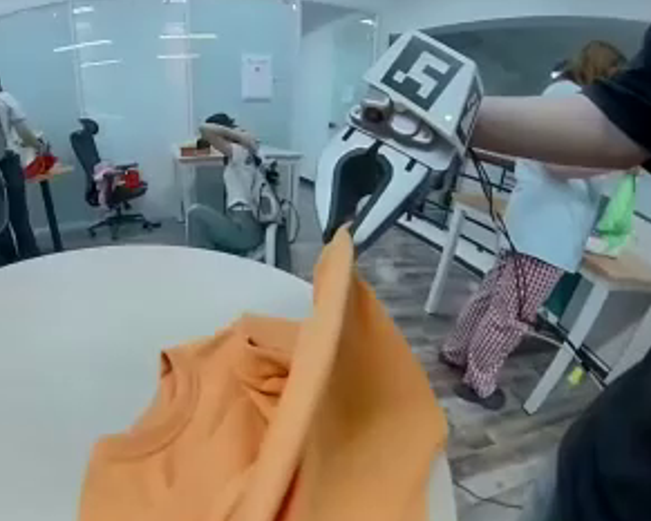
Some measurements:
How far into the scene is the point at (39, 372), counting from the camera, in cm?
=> 29.6
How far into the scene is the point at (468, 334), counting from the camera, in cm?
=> 168.6
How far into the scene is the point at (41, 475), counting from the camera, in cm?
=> 17.9
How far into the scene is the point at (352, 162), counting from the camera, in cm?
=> 34.3
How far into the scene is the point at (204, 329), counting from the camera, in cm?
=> 43.7
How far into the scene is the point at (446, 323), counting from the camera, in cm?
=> 218.3
